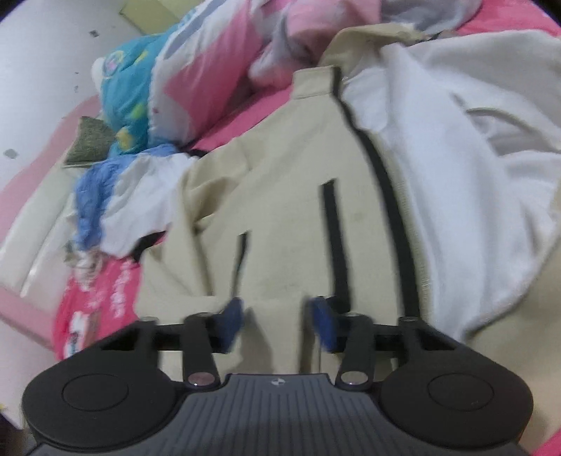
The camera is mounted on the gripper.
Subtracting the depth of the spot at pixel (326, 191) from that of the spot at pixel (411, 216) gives -68 millimetres.
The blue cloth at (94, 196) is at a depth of 565 millimetres.
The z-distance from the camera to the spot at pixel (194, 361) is 63 millimetres.
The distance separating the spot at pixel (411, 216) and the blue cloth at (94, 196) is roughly 716 millimetres.
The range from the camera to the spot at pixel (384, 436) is 38 millimetres.
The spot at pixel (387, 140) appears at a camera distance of 209 millimetres.
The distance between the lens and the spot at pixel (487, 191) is 94 millimetres.
